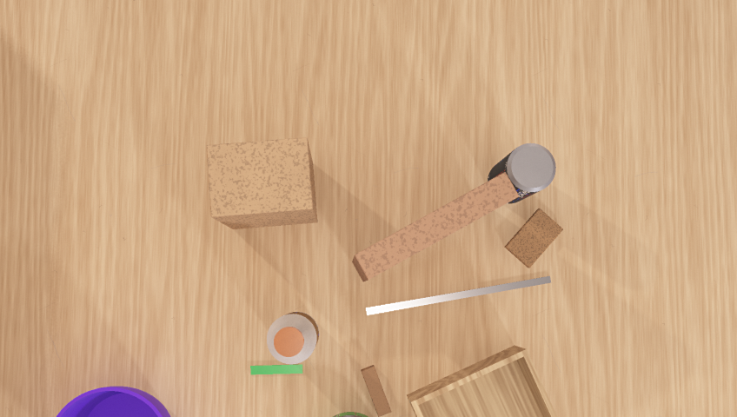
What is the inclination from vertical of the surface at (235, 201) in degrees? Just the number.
90
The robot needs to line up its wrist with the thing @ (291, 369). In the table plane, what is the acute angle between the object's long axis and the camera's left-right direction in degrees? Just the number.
1
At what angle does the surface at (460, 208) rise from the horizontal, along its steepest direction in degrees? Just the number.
0
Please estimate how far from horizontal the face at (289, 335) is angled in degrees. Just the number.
0
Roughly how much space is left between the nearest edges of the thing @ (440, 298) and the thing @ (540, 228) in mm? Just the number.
14
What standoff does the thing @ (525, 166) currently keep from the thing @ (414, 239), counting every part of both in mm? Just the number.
19
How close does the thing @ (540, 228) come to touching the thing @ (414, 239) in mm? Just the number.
44
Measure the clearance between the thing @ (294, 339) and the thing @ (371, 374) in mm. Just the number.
60
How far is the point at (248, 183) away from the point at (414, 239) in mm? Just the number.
176
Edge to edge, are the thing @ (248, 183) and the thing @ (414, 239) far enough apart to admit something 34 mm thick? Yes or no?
Yes
